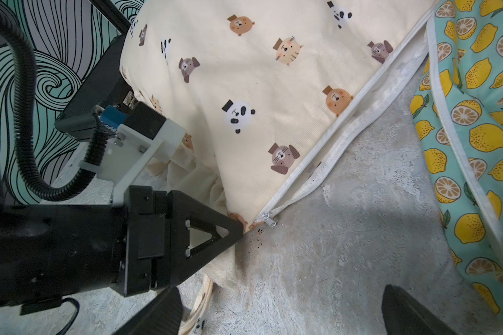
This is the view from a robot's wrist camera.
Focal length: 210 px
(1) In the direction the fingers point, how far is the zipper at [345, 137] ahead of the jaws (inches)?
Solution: 6.9
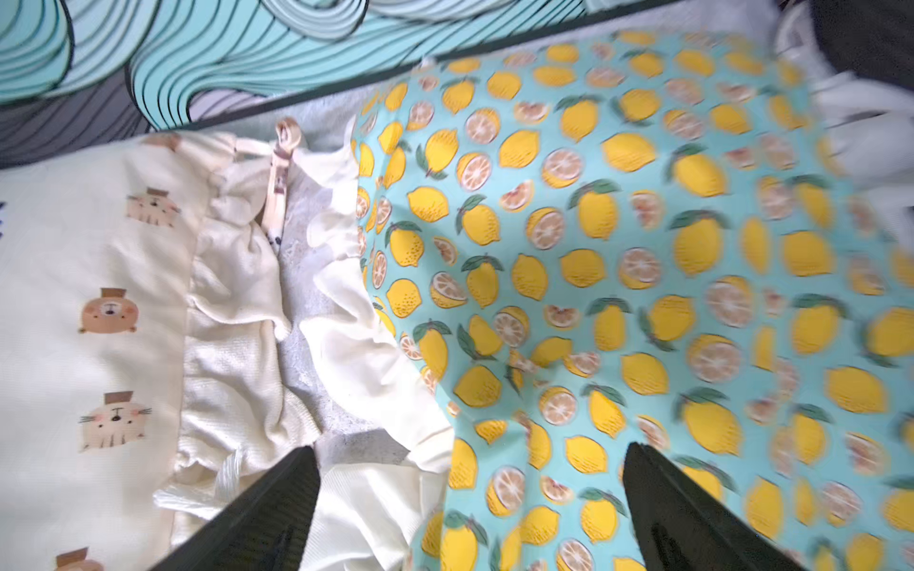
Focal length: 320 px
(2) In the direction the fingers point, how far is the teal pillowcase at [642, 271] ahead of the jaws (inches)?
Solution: 3.3
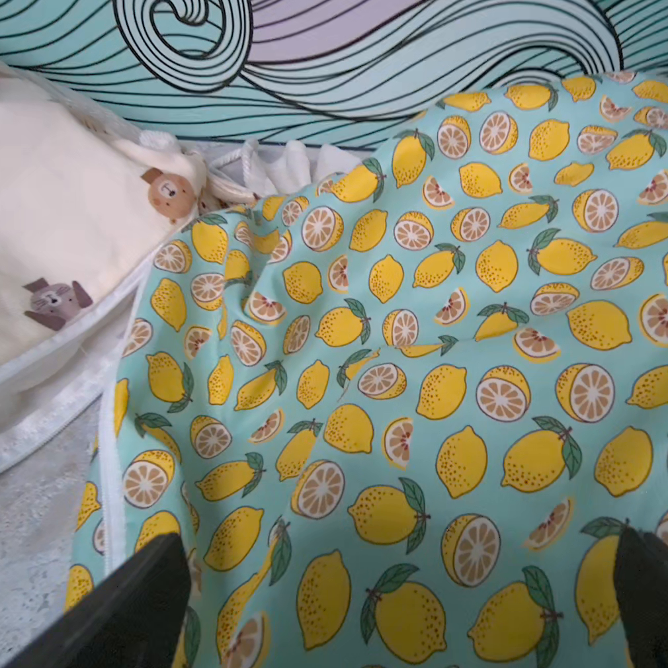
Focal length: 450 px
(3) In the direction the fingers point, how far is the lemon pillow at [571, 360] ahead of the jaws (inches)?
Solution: 3.3
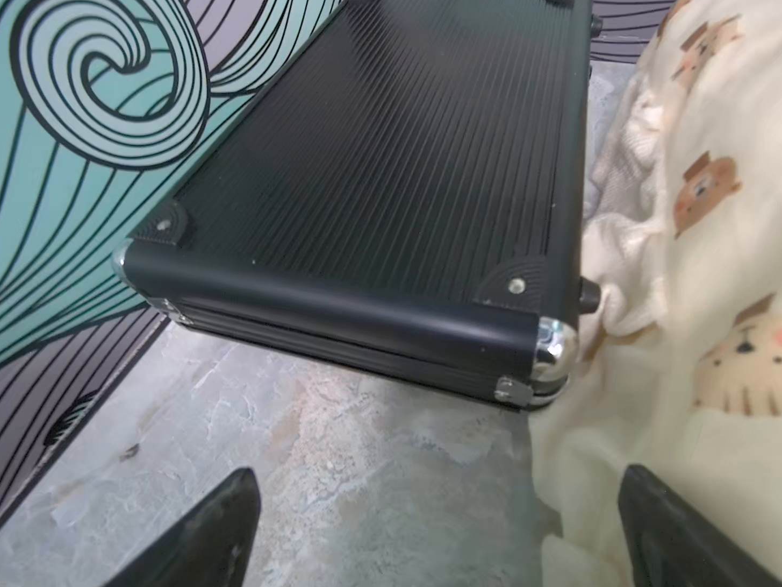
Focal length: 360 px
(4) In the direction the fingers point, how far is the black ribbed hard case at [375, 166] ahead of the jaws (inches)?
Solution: 4.7
